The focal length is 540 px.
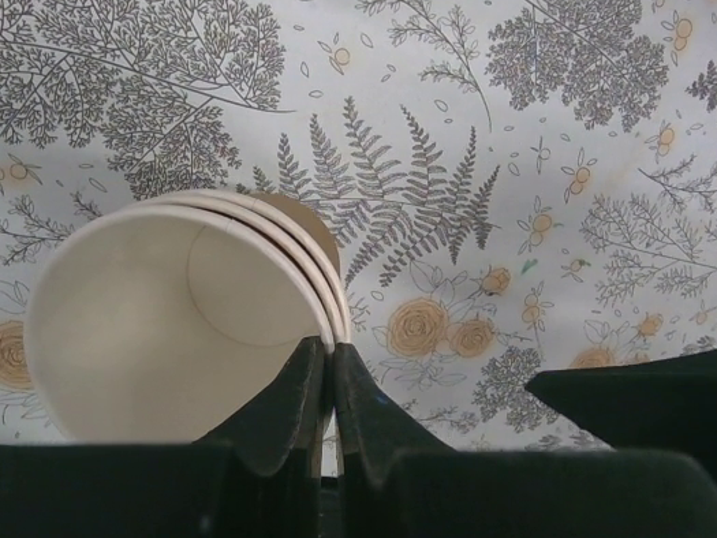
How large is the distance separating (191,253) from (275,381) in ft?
0.268

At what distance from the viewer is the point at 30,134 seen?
229 mm

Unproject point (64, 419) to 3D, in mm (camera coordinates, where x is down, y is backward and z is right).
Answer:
(42, -144, -82)

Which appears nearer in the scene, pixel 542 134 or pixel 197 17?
pixel 197 17

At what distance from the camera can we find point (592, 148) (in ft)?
1.058

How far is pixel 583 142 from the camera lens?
319 millimetres

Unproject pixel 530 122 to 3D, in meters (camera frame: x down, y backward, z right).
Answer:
(-0.081, -0.304, 0.095)

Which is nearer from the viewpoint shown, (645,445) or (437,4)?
(645,445)

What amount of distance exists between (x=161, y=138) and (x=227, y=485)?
24.2 cm

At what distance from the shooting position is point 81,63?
22.7 cm

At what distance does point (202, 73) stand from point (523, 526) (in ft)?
0.820

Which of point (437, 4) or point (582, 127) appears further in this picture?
point (582, 127)

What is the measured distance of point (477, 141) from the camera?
0.978 ft

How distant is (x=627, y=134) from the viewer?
1.073 ft

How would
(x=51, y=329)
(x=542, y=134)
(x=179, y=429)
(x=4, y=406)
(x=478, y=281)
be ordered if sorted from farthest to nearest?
(x=478, y=281), (x=542, y=134), (x=4, y=406), (x=179, y=429), (x=51, y=329)

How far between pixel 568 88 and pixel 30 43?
0.878 ft

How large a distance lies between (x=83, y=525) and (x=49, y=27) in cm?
24.9

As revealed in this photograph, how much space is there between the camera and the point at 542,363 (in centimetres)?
37.0

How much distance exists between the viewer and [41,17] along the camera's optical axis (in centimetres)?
21.7

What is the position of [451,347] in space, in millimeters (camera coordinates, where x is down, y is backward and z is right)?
(50, -340, 58)

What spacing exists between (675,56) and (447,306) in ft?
0.638

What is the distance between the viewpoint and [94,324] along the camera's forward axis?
15.4 cm

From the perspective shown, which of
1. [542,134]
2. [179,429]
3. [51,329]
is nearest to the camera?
[51,329]
